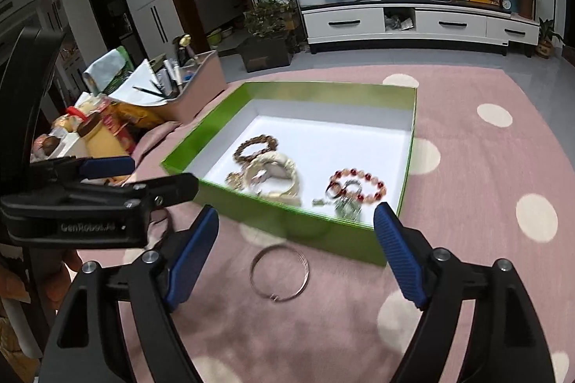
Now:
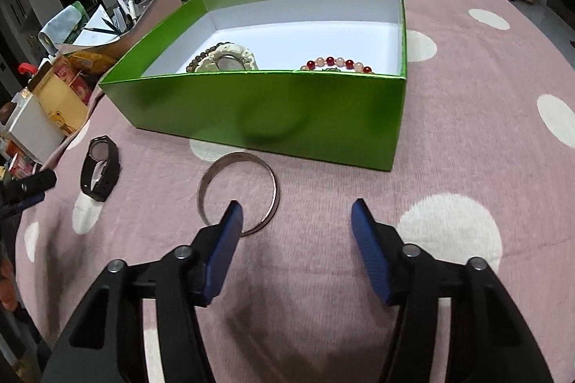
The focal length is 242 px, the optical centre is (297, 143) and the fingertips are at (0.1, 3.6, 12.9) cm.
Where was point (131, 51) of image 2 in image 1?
[184, 141]
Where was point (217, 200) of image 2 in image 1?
[263, 275]
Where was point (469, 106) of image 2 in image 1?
[454, 216]
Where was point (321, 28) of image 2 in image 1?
[348, 134]
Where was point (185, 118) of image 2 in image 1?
[236, 209]
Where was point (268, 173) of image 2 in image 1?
[301, 261]
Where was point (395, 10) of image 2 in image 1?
[409, 123]
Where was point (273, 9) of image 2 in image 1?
[309, 109]
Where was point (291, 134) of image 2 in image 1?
[319, 236]
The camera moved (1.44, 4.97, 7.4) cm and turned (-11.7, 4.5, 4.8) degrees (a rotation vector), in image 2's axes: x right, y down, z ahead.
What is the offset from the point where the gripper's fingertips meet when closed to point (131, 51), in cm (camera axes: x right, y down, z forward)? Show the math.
Same point in image 1: (184, 141)
Lens distortion: too large to triangulate
Estimated depth ≈ 21.4 cm
Right of the camera ≈ -19.0 cm
Down from the camera ≈ -10.4 cm
From the fingertips = (right, down, depth) - fingertips = (-19.0, -10.4, 21.4) - (0.1, 3.6, 12.9) = (-19.1, -14.0, 8.5) cm
Is that point where the fingertips would close? no
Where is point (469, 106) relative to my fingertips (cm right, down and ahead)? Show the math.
Same point in image 1: (454, 216)
Lens distortion: too large to triangulate
Estimated depth ≈ 16.0 cm
Right of the camera ≈ 14.0 cm
Down from the camera ≈ -3.0 cm
From the fingertips = (right, down, depth) - fingertips = (14.0, -3.0, 16.0) - (0.1, 3.6, 12.9) = (13.9, -6.6, 3.1) cm
Is that point where the fingertips would close? no
